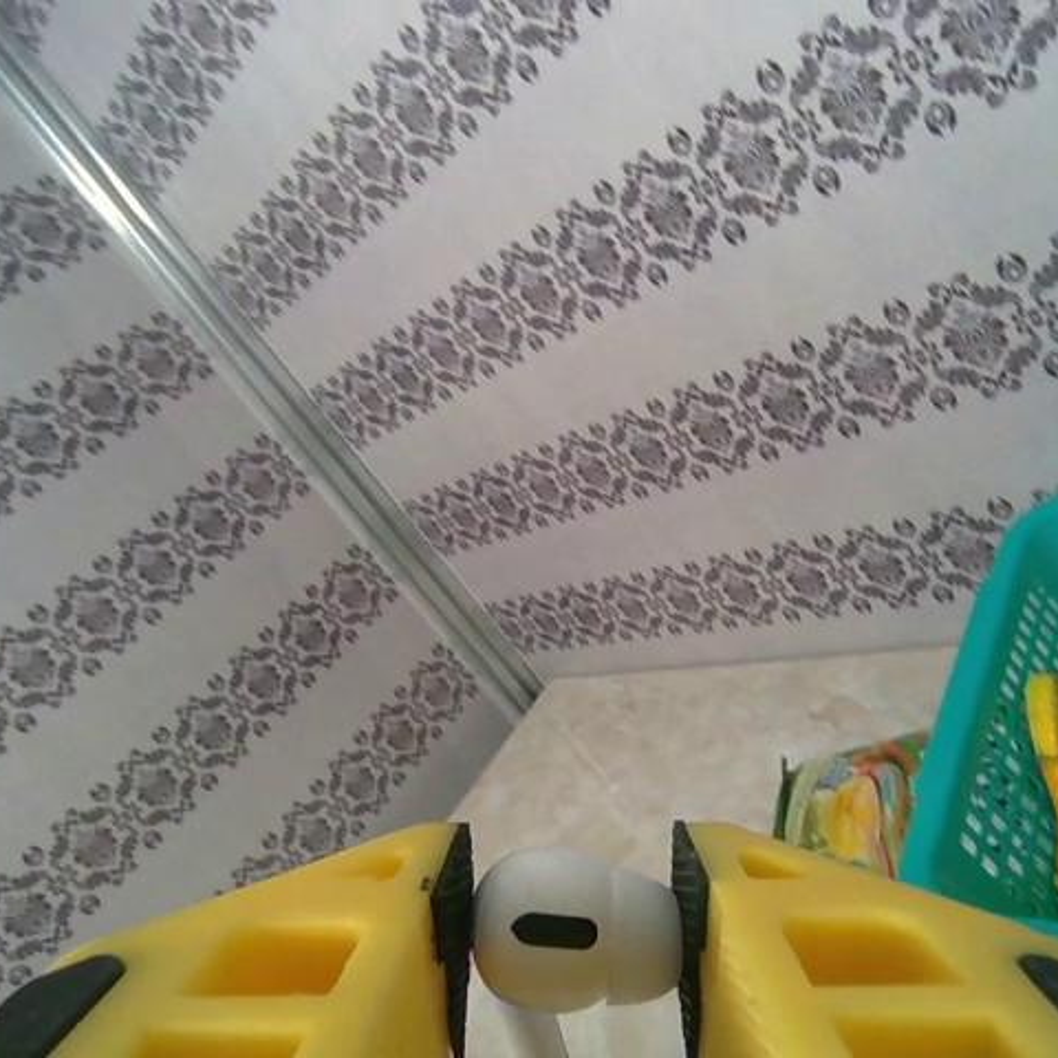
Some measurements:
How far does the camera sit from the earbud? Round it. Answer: About 3 inches
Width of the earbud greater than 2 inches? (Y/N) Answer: N
